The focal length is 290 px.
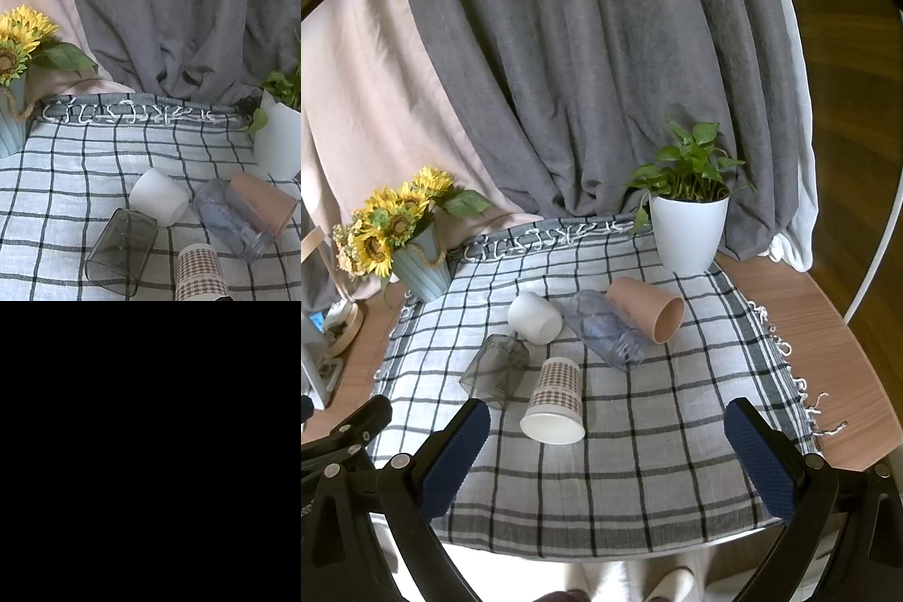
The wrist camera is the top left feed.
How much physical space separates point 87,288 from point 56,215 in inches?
5.09

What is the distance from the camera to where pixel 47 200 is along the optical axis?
0.42 metres

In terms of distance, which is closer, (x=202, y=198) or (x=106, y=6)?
(x=202, y=198)

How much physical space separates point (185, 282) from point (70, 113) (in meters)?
0.45

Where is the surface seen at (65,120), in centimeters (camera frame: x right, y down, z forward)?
(-18.0, -6.9, 60.4)

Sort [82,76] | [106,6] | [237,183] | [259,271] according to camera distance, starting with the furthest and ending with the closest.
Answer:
[82,76] > [106,6] > [237,183] > [259,271]

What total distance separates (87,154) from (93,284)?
260mm

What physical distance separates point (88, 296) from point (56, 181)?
0.22 meters

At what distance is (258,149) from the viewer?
559mm

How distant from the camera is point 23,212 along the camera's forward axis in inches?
15.56

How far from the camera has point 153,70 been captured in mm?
586

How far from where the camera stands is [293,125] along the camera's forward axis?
460 millimetres

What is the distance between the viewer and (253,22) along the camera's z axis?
561mm

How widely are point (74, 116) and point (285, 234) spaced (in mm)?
482

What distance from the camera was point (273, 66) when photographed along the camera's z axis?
0.60 metres

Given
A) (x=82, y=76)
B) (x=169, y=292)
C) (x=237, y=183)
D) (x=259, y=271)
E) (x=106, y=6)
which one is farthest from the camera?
(x=82, y=76)

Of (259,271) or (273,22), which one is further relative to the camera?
(273,22)

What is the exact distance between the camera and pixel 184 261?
31.7 centimetres

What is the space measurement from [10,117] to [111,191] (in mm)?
219

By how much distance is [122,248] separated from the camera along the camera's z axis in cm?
36.4

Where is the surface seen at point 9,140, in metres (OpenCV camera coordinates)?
(-0.256, -0.026, 0.487)

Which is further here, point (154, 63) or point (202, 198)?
point (154, 63)

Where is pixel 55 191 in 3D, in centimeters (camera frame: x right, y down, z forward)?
(-15.1, 6.4, 43.9)
